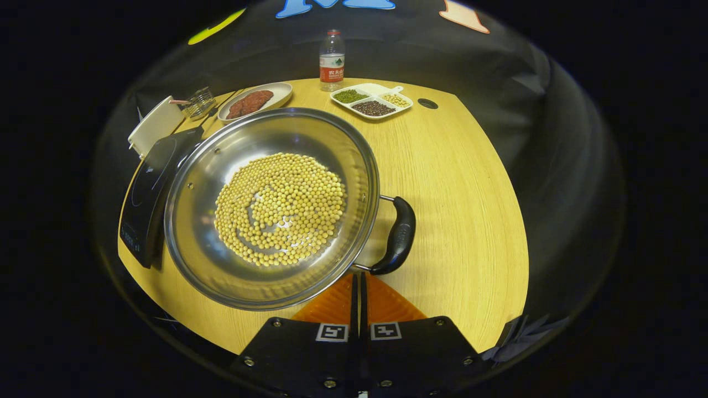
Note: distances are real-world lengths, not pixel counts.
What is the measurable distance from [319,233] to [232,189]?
6.13 inches

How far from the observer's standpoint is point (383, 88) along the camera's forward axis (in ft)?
1.193

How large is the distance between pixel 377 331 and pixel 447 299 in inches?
6.31

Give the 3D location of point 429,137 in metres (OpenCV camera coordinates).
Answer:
(0.142, -0.142, 0.295)

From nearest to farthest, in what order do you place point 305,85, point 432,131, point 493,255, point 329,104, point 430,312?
point 430,312 < point 493,255 < point 432,131 < point 329,104 < point 305,85

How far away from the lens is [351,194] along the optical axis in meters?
0.204

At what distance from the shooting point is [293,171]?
0.234m

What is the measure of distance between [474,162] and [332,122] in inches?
10.35

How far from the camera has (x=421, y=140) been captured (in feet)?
0.952

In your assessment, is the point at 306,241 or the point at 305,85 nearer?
the point at 306,241

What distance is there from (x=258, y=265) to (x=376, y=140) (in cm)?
27.8

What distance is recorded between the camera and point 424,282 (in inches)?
7.03

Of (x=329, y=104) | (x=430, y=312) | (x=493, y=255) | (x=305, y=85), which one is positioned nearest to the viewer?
(x=430, y=312)

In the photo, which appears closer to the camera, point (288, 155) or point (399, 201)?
point (399, 201)

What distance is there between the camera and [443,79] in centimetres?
37.6

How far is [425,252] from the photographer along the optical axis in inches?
7.73

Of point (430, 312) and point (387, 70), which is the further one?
point (387, 70)

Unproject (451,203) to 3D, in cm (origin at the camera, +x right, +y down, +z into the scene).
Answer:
(13.9, 0.1, 22.9)

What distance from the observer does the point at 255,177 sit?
227mm

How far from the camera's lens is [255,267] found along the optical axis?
0.170 metres

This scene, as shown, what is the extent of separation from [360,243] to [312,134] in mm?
186

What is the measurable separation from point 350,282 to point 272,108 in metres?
0.402

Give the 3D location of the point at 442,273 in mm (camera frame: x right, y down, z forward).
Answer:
(107, 98, 183)
